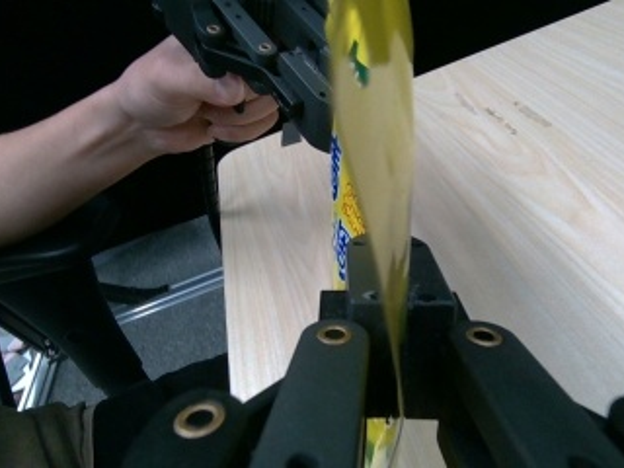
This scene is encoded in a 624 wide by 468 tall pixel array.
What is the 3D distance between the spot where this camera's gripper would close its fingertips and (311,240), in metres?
0.22

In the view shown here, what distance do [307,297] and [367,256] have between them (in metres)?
0.20

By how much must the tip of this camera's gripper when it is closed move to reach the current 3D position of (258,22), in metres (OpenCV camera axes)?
(-0.042, -0.110, 0.097)

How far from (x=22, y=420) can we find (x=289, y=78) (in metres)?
0.37

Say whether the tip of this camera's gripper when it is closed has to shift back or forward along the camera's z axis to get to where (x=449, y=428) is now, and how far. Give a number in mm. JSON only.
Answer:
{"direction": "back", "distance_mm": 39}

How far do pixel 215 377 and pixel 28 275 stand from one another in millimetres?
185

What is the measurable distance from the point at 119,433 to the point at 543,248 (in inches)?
13.84

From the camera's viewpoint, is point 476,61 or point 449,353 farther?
point 476,61

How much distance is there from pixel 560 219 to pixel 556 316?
7.6 centimetres

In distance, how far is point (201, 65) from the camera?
200 mm

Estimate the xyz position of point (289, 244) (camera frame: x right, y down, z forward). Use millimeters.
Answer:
(-17, 8, 338)

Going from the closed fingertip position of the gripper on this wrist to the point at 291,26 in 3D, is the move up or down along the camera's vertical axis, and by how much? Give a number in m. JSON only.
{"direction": "up", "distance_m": 0.106}

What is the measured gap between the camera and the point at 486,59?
44.4cm

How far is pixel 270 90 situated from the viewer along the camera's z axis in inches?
7.21

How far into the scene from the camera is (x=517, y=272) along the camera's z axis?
0.25 m

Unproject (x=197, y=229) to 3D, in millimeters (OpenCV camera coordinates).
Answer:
(-401, -17, 1532)

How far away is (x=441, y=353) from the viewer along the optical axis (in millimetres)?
75

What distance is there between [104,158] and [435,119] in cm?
28.4

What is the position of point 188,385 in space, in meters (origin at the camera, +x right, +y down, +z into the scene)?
(-0.113, 0.139, 0.396)

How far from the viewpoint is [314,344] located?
6.8 cm

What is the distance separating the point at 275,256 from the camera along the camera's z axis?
33.3 centimetres

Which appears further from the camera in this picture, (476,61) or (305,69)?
(476,61)

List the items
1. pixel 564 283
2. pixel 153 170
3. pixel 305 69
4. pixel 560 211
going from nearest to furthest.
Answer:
pixel 305 69 < pixel 564 283 < pixel 560 211 < pixel 153 170

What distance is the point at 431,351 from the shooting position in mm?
76

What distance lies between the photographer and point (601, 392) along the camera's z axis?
0.19 m

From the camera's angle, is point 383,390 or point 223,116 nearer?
point 383,390

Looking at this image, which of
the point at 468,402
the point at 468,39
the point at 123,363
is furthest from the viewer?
the point at 468,39
